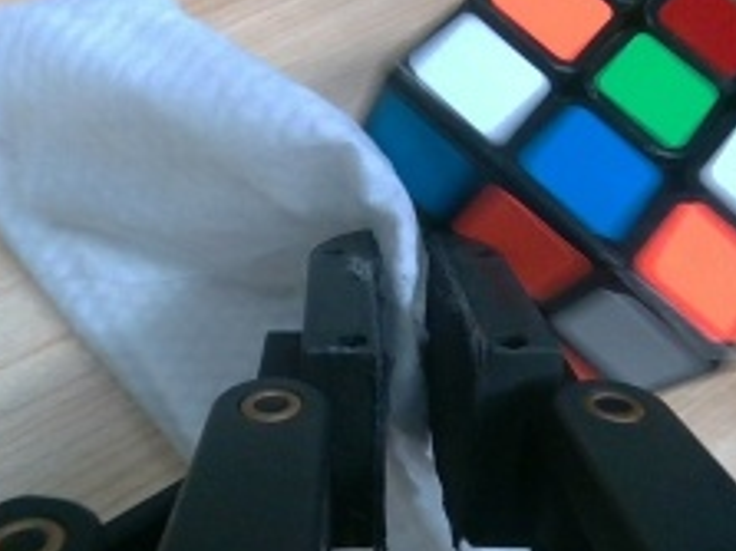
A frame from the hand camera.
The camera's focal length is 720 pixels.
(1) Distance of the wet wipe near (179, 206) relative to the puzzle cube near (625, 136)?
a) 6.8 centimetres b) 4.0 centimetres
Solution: a)
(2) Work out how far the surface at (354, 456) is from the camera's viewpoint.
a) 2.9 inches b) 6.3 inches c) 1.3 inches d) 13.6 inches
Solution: a)
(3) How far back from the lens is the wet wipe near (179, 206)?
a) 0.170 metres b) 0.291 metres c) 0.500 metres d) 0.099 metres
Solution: d)
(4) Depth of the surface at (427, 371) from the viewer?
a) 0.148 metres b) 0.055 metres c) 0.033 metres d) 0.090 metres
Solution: d)
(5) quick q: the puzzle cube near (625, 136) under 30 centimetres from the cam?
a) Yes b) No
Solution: a)
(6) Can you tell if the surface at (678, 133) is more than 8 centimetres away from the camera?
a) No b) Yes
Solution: b)
